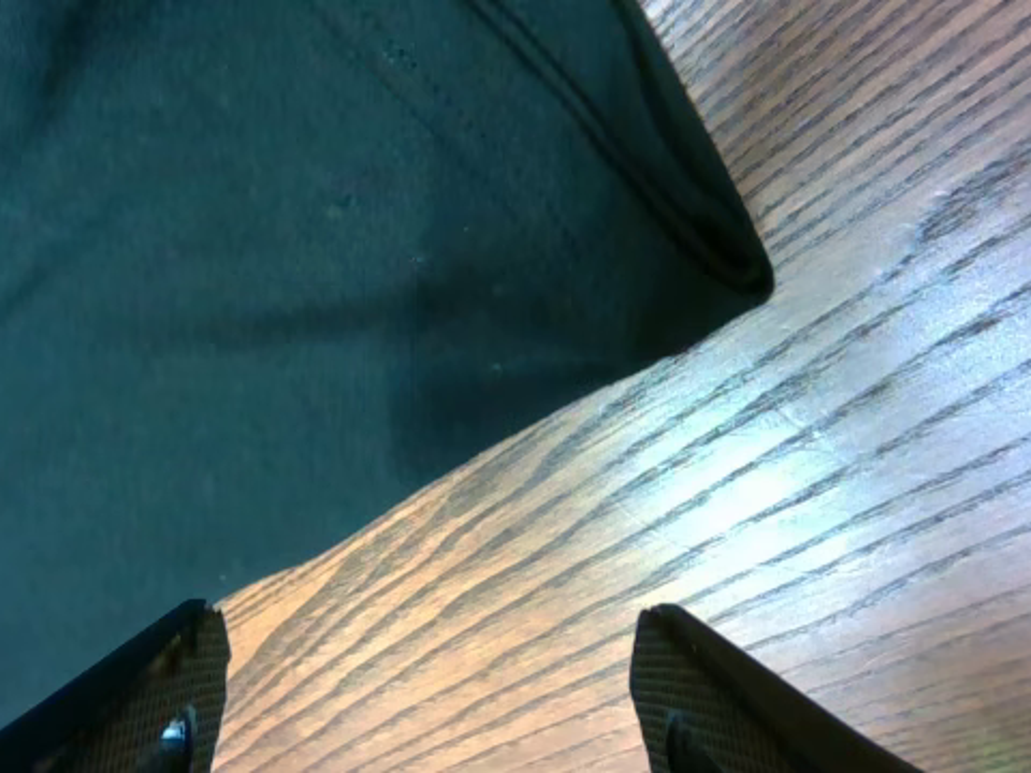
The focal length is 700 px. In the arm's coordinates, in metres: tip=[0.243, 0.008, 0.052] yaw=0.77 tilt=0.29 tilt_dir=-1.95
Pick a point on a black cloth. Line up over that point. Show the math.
Black cloth: pixel (177, 280)
Going straight down, the gripper lands at: (503, 411)
Offset right in the picture ≈ -0.071 m
Offset up in the picture ≈ 0.022 m
Picture right, in the arm's axes = (cos(yaw), sin(yaw)) = (cos(0.77), sin(0.77)) = (0.718, 0.696)
Picture up, in the arm's axes = (-sin(yaw), cos(yaw)) = (-0.696, 0.718)
Move = offset right × picture right + offset up × picture up = -0.071 × (0.718, 0.696) + 0.022 × (-0.696, 0.718) = (-0.066, -0.034) m
New position = tip + move = (0.243, 0.008) + (-0.066, -0.034) = (0.177, -0.026) m
Distance to move = √((-0.066)² + (-0.034)²) = 0.074 m
Lined up before moving (within 0.02 m)? 0.074 ≥ 0.02, so no
